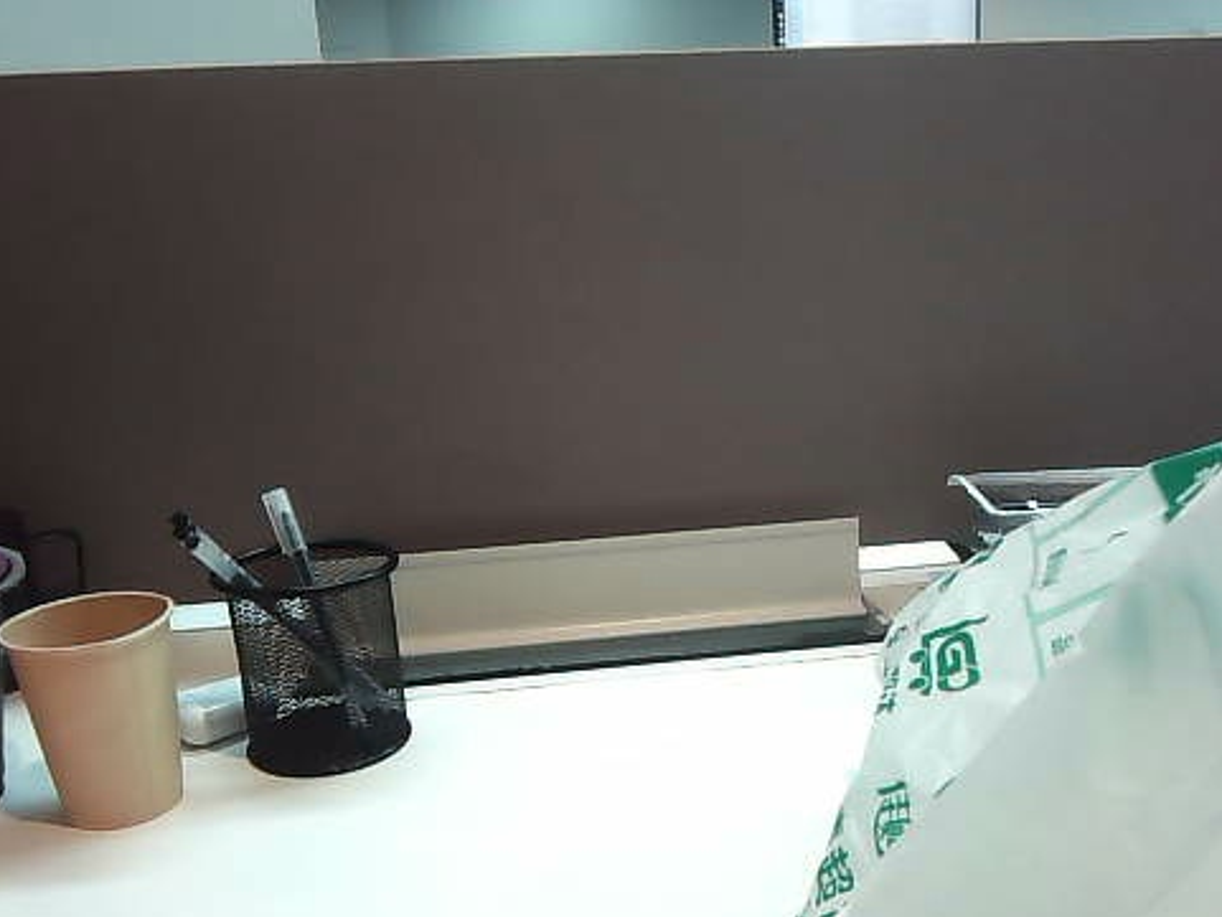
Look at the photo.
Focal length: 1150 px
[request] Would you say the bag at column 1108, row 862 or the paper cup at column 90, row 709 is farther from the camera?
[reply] The paper cup
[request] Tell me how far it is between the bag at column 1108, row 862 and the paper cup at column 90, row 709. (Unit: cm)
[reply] 42.4 cm
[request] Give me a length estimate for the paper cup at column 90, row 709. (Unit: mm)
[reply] 110 mm
